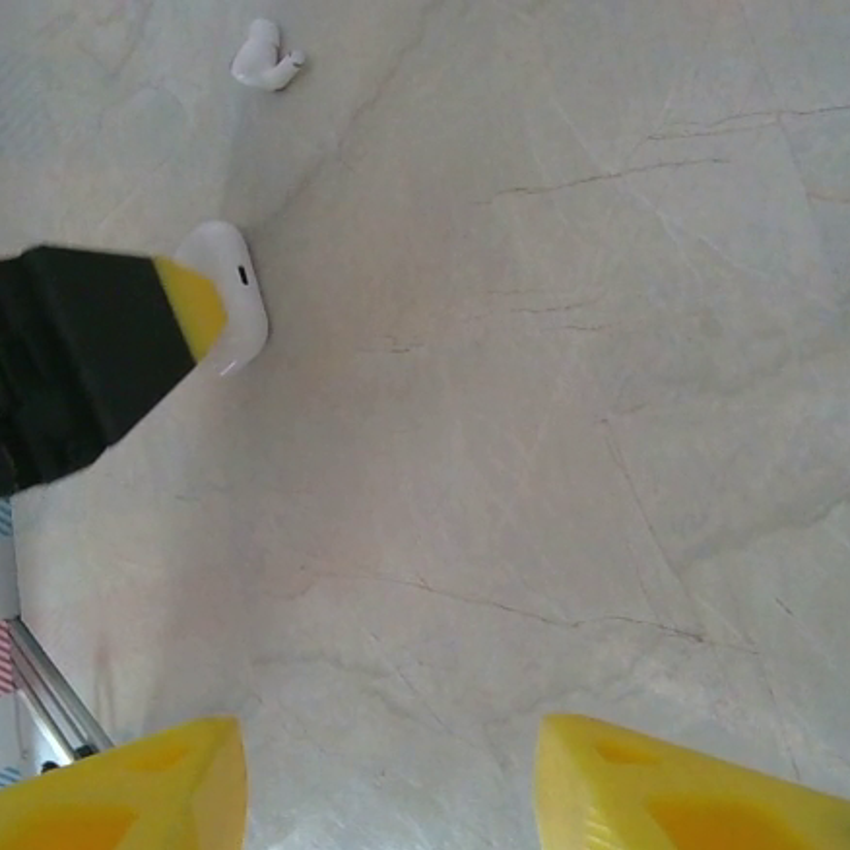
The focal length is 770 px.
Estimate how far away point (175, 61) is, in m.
0.339
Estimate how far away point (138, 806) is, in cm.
6.9
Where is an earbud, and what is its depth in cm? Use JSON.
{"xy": [264, 59], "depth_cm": 27.5}
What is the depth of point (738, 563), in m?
0.175
